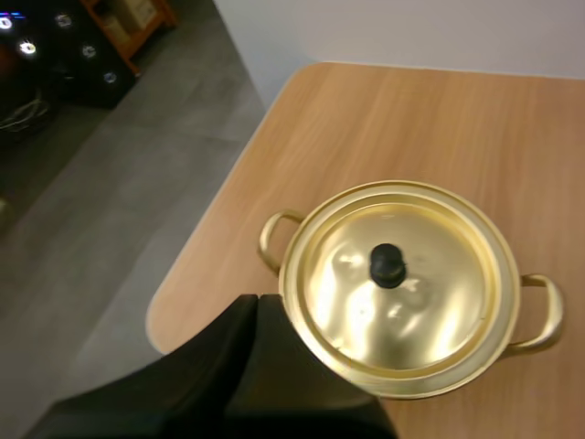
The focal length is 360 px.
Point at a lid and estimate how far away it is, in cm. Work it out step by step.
Location: (430, 283)
Edges: (362, 184), (433, 395)
Span in pixels = √((433 − 362)² + (395 − 184)²) = 223 px
Real span ≈ 16.8 cm
Distance from the camera = focal length × real span ÷ span in pixels = 360 × 16.8 ÷ 223 = 27.1 cm
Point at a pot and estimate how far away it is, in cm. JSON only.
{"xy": [494, 308], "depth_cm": 23.4}
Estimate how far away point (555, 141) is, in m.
0.369
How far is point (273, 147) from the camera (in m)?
0.466
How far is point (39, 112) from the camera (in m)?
2.231
